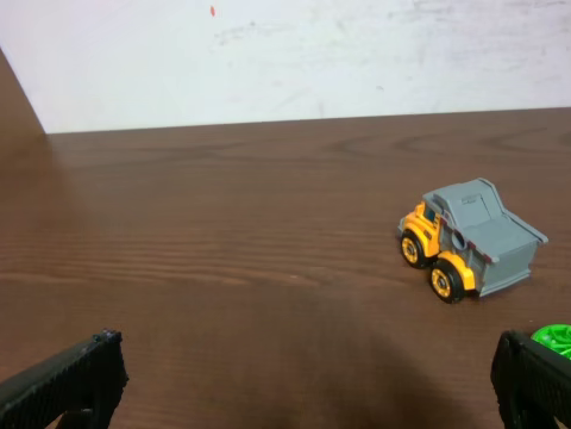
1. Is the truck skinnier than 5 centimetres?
no
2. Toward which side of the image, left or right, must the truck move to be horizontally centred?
left
